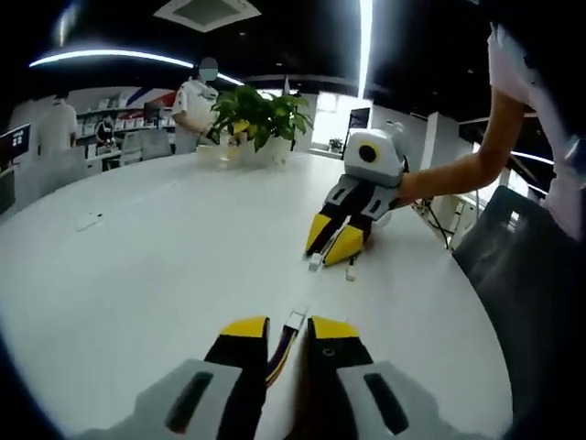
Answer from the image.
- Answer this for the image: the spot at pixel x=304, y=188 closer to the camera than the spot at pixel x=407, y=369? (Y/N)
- N.
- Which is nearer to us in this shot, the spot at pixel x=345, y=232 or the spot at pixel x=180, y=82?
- The spot at pixel x=345, y=232.
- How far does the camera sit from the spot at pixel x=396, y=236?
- Roughly 11.5 inches.
